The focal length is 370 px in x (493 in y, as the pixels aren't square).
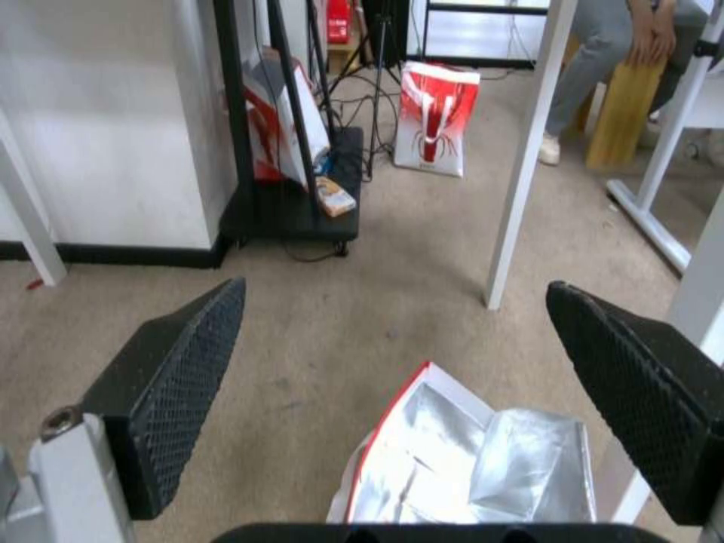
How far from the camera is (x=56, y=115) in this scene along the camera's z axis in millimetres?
865

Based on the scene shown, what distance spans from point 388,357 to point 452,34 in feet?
7.70

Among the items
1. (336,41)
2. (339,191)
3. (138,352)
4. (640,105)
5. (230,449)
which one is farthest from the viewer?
(336,41)

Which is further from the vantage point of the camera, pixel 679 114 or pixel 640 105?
pixel 640 105

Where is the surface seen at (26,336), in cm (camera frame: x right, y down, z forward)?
(-81.8, 11.6, 87.1)

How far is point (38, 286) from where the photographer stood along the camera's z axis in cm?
98.6

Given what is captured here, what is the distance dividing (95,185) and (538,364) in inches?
46.31

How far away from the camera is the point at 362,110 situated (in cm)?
196.8

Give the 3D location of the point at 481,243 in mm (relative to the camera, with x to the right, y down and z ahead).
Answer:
(385, -71, 1212)

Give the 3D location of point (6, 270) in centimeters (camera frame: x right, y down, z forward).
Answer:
(-101.1, -0.5, 101.9)

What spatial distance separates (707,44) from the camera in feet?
3.41

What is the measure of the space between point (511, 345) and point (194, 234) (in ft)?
2.88

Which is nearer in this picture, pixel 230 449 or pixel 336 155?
pixel 230 449

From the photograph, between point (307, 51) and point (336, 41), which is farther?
point (336, 41)

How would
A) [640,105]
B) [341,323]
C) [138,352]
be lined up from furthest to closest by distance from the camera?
1. [640,105]
2. [341,323]
3. [138,352]

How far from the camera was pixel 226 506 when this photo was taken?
0.63m

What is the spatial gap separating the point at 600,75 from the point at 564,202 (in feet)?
1.32

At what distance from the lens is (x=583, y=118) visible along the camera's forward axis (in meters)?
1.91

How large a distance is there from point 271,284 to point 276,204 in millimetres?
229

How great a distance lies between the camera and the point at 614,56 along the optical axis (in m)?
1.36

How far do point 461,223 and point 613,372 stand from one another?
4.042 ft

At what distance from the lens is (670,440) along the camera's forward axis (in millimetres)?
75

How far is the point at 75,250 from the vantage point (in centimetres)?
102.9
